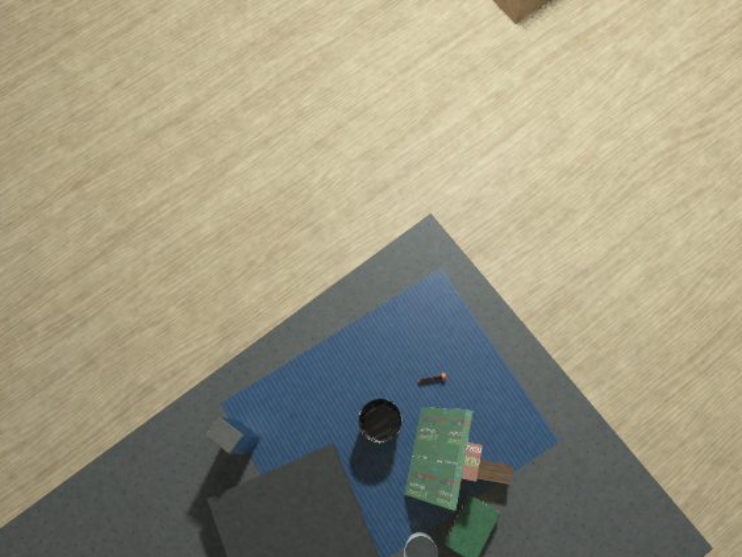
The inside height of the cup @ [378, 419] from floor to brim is 7 centimetres.
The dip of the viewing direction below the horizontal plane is 73°.
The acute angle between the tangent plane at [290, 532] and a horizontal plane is 0°.
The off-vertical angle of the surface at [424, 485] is 29°.
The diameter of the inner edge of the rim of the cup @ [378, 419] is 8 centimetres.
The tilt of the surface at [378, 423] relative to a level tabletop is 0°.
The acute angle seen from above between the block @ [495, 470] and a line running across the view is 11°.
